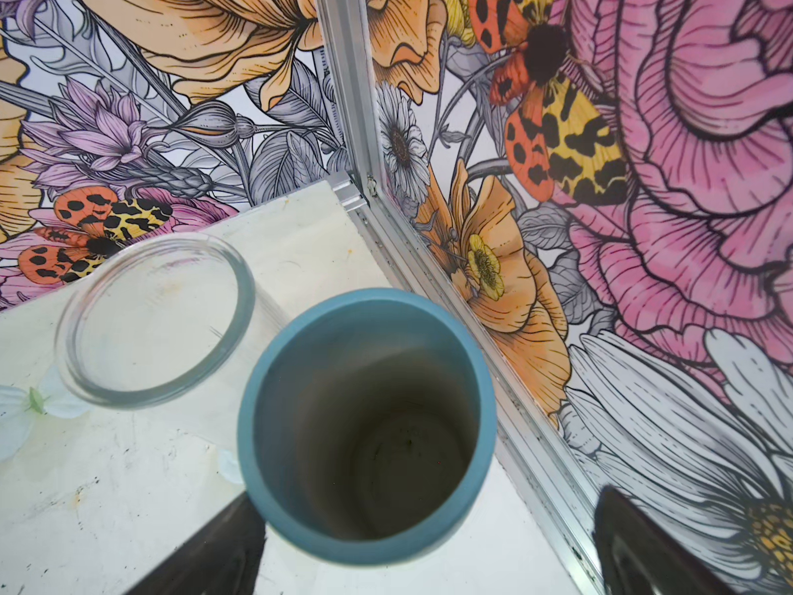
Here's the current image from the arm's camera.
the stem at pixel x=496, y=63 side-to-side offset relative to the gripper (centimeters; count right as positive): +4.4
TCP lateral offset to the long white flower at pixel x=780, y=494 (centimeters; use signs: + is right): +17.6
camera range to the long white flower at pixel x=780, y=494 (centimeters): 16.4
the stem at pixel x=496, y=63 forward offset from fingertips along the gripper's pointing direction (centimeters): 18.2
